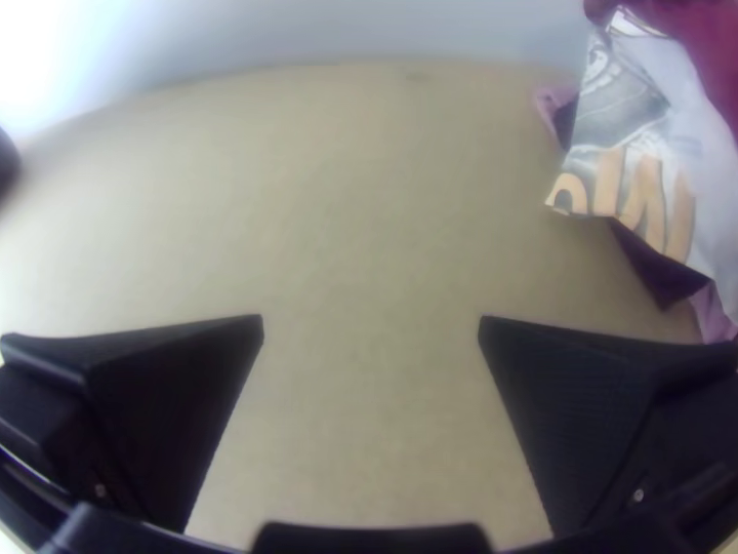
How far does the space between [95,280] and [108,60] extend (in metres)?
0.512

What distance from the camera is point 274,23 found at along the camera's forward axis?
39.8 centimetres

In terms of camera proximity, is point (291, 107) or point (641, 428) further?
point (291, 107)

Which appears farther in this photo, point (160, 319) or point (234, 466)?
point (160, 319)

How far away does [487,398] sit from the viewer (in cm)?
17.3

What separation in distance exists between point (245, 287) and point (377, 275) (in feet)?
0.281

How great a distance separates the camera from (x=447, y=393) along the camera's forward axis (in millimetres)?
176

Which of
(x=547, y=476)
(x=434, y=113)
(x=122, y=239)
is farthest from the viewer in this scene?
(x=434, y=113)

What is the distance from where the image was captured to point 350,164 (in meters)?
0.268

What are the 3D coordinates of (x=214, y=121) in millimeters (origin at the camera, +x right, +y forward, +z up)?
(-167, 324, 162)

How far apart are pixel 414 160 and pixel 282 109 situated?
0.517 ft

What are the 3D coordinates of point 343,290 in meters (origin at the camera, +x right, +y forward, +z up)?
(-0.015, 0.212, -0.008)

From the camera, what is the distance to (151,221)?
257mm

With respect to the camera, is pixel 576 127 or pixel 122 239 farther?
pixel 122 239

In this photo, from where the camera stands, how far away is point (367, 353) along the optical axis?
0.630 ft

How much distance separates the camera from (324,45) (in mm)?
433

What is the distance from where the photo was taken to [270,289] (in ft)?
0.711

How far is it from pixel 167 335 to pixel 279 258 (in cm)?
16.4

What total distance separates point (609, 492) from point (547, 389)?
3.1cm

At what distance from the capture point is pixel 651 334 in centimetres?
17.4

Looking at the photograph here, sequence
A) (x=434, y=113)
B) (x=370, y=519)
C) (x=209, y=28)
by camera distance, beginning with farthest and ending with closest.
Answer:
1. (x=209, y=28)
2. (x=434, y=113)
3. (x=370, y=519)

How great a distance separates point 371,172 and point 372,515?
0.754ft

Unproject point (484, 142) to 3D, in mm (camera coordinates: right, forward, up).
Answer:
(98, 271, 112)
